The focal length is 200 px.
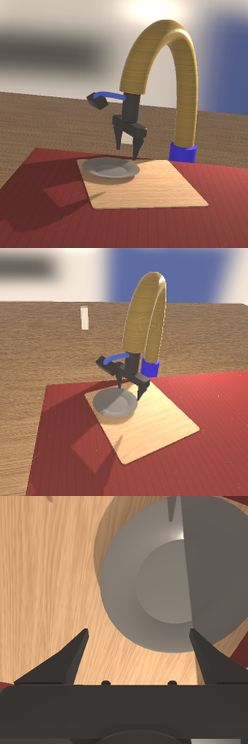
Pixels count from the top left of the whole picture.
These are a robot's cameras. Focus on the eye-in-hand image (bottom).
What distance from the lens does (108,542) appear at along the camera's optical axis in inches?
7.66

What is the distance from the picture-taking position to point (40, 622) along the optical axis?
24.4 centimetres

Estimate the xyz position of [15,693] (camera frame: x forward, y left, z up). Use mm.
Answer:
(97, 50, -34)

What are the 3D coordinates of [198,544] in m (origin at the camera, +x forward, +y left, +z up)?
(0.186, -0.071, 0.071)

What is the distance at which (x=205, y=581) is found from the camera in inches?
8.02

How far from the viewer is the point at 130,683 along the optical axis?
0.945 feet

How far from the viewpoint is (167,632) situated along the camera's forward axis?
0.231m

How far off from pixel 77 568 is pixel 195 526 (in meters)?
0.119

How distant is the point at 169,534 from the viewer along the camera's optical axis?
0.593 ft

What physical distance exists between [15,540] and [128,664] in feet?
0.620

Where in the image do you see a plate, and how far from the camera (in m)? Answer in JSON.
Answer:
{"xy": [182, 572], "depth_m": 0.200}

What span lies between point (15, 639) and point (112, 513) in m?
0.188

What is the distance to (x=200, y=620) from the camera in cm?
22.5

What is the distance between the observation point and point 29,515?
0.187 metres

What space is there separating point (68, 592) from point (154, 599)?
9.3 centimetres
